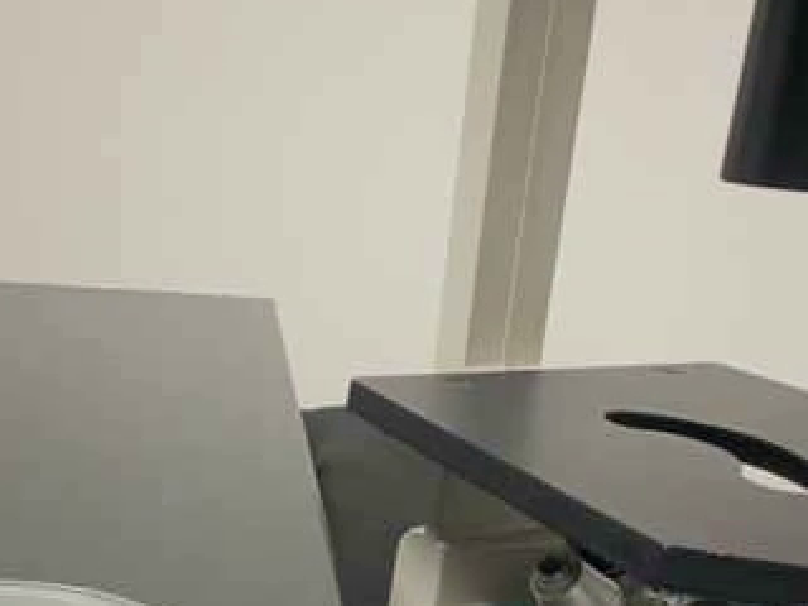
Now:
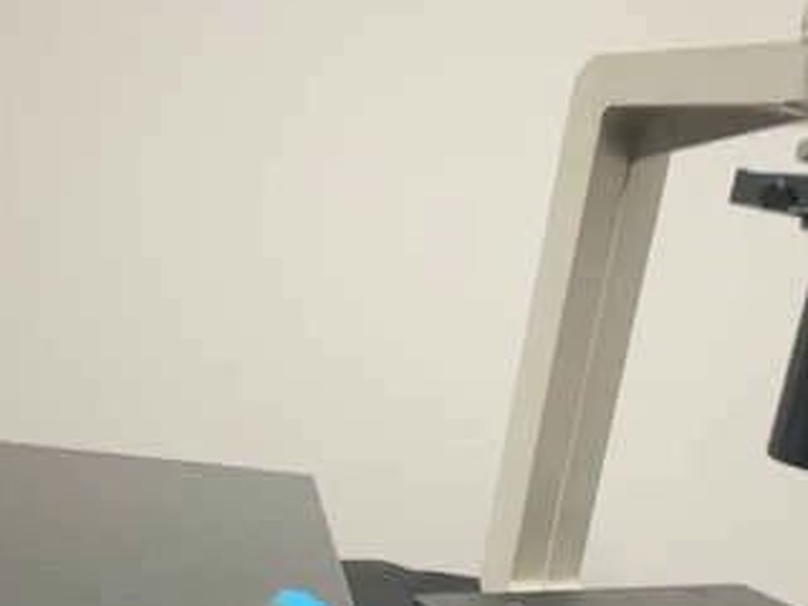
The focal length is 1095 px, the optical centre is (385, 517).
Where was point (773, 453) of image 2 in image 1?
[727, 176]
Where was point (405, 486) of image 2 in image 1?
[384, 325]
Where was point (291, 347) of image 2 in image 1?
[254, 181]
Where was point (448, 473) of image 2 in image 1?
[428, 309]
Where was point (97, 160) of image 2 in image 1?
out of view
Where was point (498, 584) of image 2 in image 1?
[449, 368]
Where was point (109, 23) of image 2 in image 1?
out of view
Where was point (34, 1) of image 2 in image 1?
out of view
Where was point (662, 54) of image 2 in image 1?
out of view
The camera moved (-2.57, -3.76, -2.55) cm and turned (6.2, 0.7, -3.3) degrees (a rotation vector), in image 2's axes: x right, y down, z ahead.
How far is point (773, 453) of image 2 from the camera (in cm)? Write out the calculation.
Same point in image 1: (727, 176)
Lens distortion: small
With the camera's turn undone = (727, 176) rotated by (-6.2, -0.7, 3.3) degrees = (719, 322)
Shift in y = 322 - 453 = -131 px
Pixels from centre = 322 - 517 = -195 px
Depth = (focal length * move down - pixels from centre * move ahead) / shift = (1095 * (-3.76) - (-195) * (-2.55)) / (-131) = (-4117.2 - 497.25) / (-131) = -4614.45 / (-131) = 35.2 cm
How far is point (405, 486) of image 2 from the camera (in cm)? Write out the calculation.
Same point in image 1: (384, 325)
Lens distortion: small
With the camera's turn undone = (384, 325) rotated by (-6.2, -0.7, 3.3) degrees = (378, 445)
Shift in y = 445 - 486 = -41 px
Pixels from centre = 445 - 517 = -72 px
Depth = (focal length * move down - pixels from centre * move ahead) / shift = (1095 * (-3.76) - (-72) * (-2.55)) / (-41) = (-4117.2 - 183.6) / (-41) = -4300.8 / (-41) = 104.9 cm
